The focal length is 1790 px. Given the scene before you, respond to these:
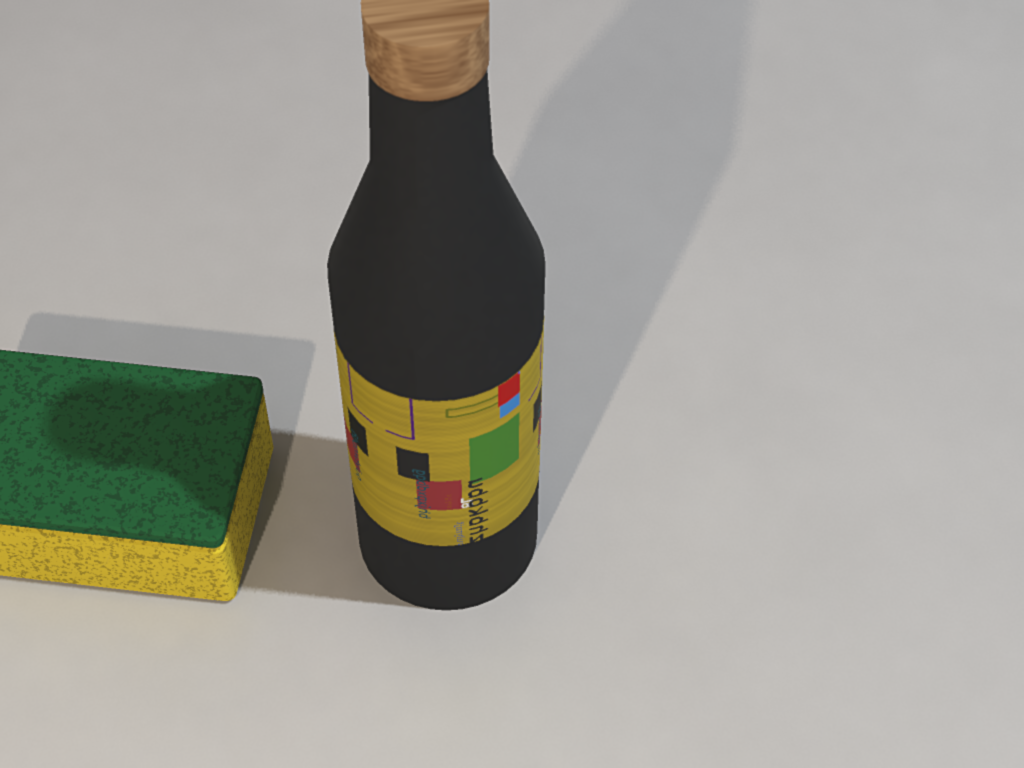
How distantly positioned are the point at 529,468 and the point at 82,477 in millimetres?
143

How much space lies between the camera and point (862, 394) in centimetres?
63.8

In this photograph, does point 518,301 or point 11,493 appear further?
point 11,493

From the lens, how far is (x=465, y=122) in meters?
0.43

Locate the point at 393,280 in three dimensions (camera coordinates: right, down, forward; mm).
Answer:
(-31, -27, 465)

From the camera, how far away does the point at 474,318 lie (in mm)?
471

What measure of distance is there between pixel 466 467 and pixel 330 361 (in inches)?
5.51

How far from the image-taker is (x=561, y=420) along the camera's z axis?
0.63 m

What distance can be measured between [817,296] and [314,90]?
222 millimetres

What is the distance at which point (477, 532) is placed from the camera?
550 millimetres

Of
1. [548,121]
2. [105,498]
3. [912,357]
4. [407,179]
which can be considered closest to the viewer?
[407,179]

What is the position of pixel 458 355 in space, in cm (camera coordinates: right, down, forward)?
(-1.4, -0.8, 47.7)

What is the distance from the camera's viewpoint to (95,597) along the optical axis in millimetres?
587

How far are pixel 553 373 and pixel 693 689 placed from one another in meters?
0.13

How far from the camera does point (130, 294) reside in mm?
664

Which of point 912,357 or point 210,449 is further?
point 912,357

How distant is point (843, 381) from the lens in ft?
2.10

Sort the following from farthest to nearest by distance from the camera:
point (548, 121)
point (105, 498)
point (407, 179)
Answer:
1. point (548, 121)
2. point (105, 498)
3. point (407, 179)

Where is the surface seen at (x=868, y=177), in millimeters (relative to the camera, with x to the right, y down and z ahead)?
(140, -81, 702)

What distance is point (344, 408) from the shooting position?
1.738 ft

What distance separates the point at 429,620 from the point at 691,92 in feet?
0.87

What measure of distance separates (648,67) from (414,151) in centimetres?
32.1

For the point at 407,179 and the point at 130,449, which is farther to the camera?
the point at 130,449
